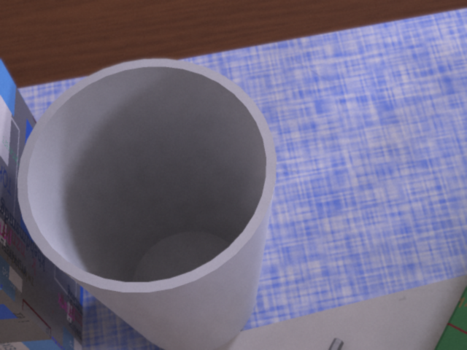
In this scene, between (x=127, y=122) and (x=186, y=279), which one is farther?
(x=127, y=122)

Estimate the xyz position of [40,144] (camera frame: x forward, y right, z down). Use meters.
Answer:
(0.265, -0.059, -0.009)

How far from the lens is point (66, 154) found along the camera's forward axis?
28.1 centimetres

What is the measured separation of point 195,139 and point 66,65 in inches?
41.36

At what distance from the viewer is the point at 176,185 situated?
1.087 ft

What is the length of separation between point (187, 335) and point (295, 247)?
7.5 cm

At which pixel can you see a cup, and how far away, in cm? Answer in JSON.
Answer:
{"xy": [155, 197], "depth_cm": 33.5}

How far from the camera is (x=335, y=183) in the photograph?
1.225 feet

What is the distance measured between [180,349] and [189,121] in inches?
3.73

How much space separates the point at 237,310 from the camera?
308 millimetres

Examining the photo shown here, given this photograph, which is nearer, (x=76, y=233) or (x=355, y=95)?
(x=76, y=233)

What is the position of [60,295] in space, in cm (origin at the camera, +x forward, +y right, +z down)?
(32.3, -6.5, 4.5)

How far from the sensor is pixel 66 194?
28.6 cm

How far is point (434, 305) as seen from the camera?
34.4 cm

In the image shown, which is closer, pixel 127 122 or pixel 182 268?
pixel 127 122

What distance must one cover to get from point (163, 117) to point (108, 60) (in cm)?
104.2

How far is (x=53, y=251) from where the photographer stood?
0.807ft

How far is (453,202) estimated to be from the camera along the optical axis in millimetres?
365
